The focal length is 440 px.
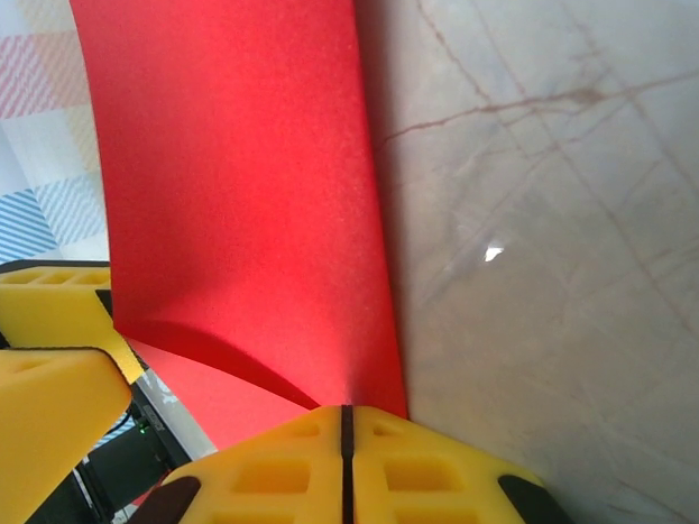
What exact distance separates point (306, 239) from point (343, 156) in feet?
0.06

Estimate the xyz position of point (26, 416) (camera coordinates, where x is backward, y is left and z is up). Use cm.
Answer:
(-8.3, 6.2, -3.0)

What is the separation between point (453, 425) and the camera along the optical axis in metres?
0.07

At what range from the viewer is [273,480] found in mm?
70

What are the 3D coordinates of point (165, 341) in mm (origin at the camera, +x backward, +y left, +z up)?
(-128, 54, -23)

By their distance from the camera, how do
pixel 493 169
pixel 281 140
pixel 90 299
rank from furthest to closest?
pixel 90 299 > pixel 281 140 > pixel 493 169

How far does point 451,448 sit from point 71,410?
0.249 feet

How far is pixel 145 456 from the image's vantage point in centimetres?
41.3

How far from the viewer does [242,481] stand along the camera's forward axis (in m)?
0.07

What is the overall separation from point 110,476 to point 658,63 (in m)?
0.48

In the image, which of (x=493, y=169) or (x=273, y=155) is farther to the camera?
(x=273, y=155)

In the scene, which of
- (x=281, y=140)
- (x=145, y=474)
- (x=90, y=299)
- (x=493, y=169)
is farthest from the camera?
(x=145, y=474)

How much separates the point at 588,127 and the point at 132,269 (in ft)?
0.38

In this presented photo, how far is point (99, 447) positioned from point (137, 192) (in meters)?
0.41

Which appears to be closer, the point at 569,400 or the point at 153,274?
the point at 569,400

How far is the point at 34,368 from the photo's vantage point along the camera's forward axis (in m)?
0.09

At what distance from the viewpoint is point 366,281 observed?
72 mm

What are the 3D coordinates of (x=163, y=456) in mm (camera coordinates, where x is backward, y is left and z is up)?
(-415, 178, -186)

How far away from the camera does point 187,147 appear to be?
0.09 m

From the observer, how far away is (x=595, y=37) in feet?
0.12

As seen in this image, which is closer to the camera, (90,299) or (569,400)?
(569,400)

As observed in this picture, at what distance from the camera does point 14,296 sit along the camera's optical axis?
13.1 centimetres

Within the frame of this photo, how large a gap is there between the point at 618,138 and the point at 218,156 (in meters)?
0.07
